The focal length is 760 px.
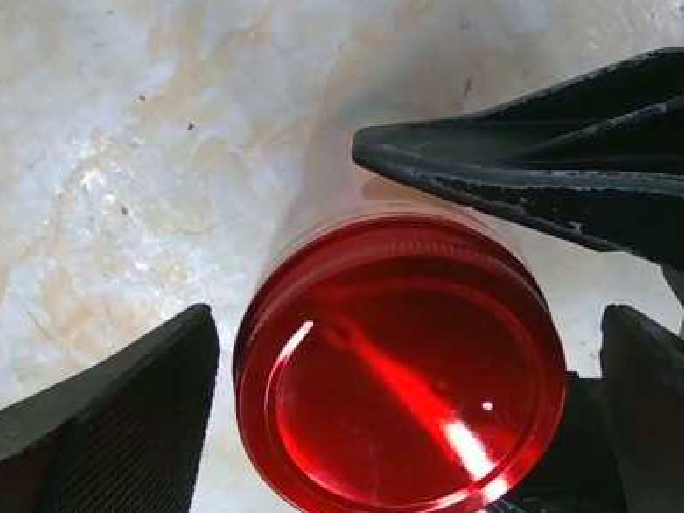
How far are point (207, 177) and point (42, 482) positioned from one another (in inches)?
7.16

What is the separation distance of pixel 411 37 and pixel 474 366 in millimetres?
133

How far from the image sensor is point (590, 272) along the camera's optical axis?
0.265 metres

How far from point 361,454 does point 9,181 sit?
0.173 meters

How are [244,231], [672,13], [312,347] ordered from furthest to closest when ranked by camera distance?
[244,231] > [672,13] > [312,347]

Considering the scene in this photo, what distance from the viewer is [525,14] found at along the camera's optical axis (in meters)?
0.233

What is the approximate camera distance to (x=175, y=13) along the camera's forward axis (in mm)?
237

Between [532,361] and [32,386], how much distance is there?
0.213 meters

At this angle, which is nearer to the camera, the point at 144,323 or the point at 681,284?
the point at 681,284

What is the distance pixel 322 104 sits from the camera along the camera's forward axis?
0.246m

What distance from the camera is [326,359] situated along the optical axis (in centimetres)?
13.9

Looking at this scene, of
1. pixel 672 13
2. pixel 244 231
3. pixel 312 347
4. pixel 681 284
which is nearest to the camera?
pixel 312 347

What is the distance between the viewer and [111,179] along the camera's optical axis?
0.849ft

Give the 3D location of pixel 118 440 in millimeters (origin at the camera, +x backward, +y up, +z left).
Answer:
(-102, -24, 29)

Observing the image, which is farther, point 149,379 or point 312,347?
point 312,347

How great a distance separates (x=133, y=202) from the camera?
10.29 inches

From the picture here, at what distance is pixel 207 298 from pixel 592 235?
0.170m

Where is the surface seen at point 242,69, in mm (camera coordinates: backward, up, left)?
(-243, 60, 31)

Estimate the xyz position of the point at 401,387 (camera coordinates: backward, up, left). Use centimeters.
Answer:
(-14.1, -2.4, -1.1)

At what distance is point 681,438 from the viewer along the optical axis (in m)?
0.103

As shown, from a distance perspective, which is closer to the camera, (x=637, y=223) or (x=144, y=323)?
(x=637, y=223)

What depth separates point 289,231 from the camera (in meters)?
0.263
